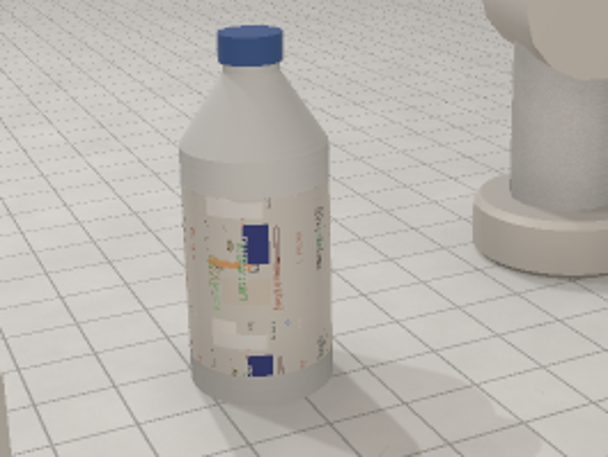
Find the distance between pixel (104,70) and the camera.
around 1.197 m

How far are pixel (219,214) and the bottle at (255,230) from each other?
around 0.018 m

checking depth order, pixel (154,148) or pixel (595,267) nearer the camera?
pixel (595,267)

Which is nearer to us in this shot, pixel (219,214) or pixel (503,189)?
pixel (219,214)

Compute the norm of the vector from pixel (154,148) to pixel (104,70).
around 0.314 m

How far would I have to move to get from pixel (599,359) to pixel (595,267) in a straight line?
around 0.098 m

